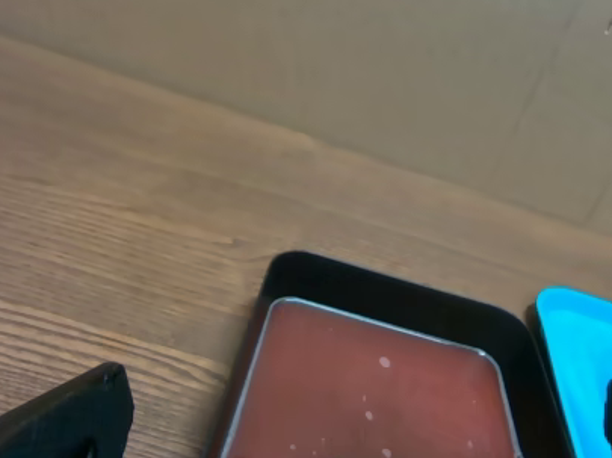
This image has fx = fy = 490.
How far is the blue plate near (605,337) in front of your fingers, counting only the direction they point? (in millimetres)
272mm or so.
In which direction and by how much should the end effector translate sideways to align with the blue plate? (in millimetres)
My estimate is 208mm to the right.
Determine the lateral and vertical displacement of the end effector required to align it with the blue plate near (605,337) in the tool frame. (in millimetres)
It's 208mm to the right and 215mm down.
